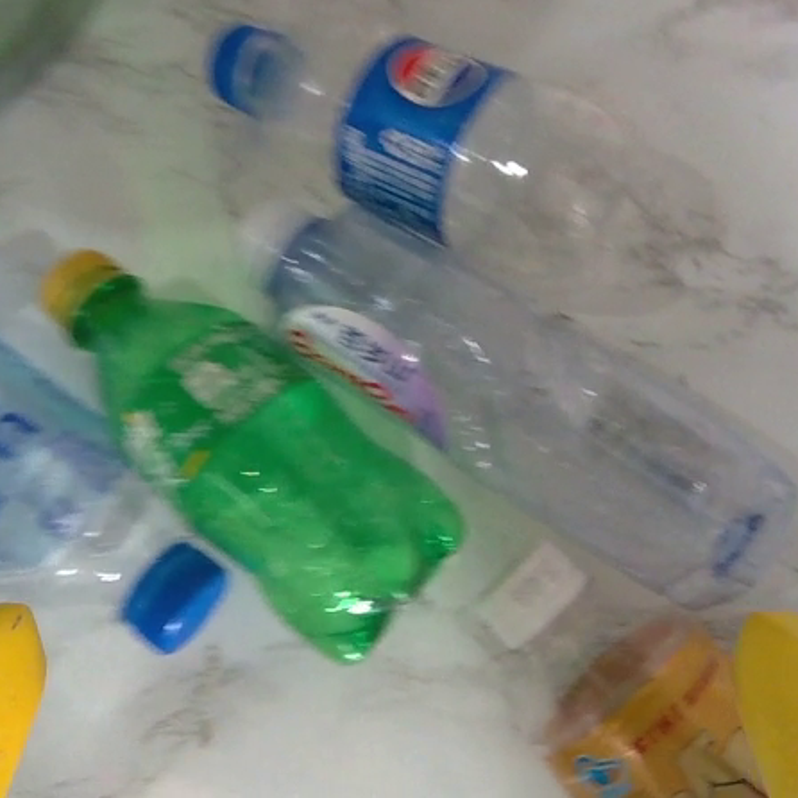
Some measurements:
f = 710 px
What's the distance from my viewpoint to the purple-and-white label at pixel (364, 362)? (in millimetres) 204
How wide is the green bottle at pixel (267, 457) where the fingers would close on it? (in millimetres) 57
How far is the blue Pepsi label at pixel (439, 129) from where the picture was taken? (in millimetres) 204
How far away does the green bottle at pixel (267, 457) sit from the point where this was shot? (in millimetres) 198
